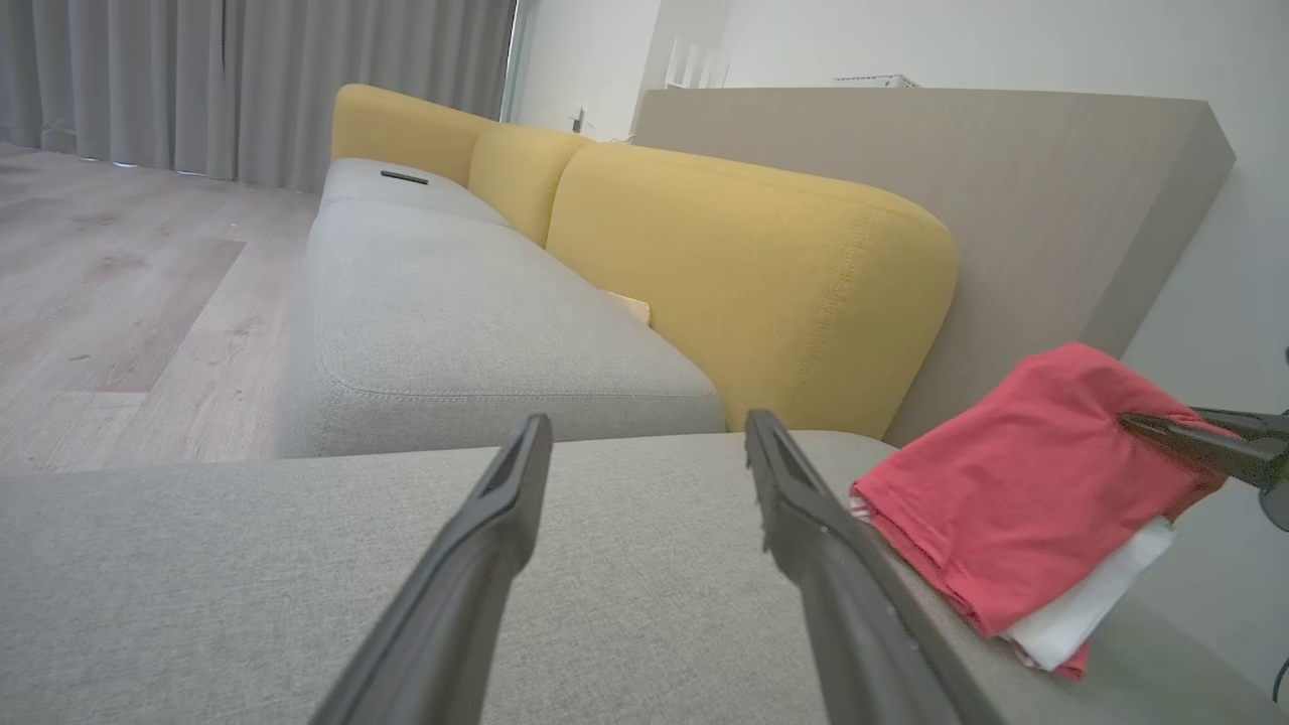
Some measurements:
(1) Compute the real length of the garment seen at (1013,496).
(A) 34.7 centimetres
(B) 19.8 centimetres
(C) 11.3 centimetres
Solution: B
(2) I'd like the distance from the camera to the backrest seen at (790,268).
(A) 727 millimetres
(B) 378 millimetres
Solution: A
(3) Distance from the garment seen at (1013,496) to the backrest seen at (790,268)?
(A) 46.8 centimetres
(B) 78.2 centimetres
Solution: A
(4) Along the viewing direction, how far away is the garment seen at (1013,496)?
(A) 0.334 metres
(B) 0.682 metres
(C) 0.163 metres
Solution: A
